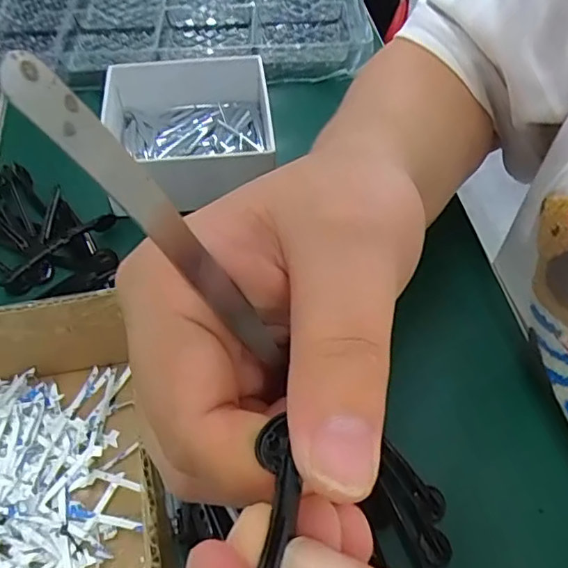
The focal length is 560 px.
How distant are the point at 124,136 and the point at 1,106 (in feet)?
0.336

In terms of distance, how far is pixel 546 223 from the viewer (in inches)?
9.67

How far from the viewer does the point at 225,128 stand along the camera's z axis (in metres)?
0.385

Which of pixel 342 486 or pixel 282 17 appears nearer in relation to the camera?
pixel 342 486

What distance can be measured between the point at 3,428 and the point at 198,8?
35.9 centimetres

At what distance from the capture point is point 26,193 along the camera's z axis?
35.8 centimetres

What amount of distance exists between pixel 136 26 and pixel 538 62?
31.6 centimetres

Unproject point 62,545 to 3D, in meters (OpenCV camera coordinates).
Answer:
(-0.093, 0.109, 0.234)

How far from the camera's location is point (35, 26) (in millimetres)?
437

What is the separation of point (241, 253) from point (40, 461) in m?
0.176

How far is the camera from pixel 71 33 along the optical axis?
43.3cm

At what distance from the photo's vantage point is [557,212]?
9.24 inches

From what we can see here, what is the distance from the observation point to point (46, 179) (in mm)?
500

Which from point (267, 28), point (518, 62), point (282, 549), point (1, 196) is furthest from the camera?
point (267, 28)

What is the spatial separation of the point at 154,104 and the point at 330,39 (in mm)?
141

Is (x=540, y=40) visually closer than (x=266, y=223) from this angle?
No

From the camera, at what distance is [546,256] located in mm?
242

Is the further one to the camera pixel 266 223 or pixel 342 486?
pixel 266 223

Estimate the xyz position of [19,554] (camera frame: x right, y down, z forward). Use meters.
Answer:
(-0.108, 0.110, 0.228)

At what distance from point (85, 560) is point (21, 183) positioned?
0.780ft

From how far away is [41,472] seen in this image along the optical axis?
0.244 meters

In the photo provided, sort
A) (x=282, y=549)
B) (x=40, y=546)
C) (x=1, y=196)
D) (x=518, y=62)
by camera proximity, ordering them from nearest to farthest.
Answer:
(x=282, y=549)
(x=40, y=546)
(x=518, y=62)
(x=1, y=196)

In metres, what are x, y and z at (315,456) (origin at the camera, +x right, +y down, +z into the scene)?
(0.006, 0.030, 0.098)
